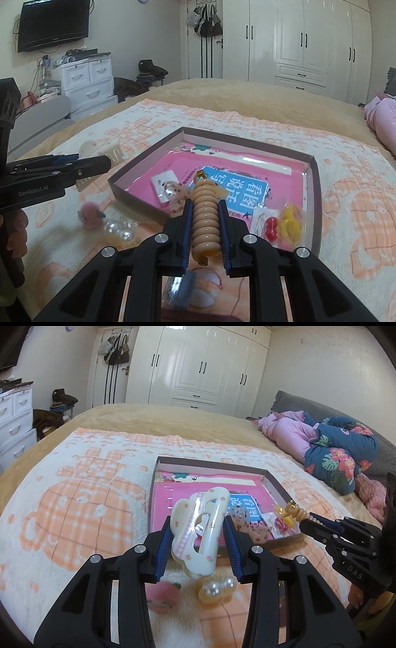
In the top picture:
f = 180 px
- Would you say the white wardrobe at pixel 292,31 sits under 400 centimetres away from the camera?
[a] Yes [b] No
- [a] Yes
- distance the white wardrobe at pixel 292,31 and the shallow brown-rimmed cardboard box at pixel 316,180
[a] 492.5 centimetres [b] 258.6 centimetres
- [b] 258.6 centimetres
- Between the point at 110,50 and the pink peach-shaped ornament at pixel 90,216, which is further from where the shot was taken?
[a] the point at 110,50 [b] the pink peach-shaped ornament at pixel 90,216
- [a] the point at 110,50
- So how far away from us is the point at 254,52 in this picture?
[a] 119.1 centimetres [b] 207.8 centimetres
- [b] 207.8 centimetres
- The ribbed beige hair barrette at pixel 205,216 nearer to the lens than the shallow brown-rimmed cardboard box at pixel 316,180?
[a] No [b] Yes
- [b] Yes
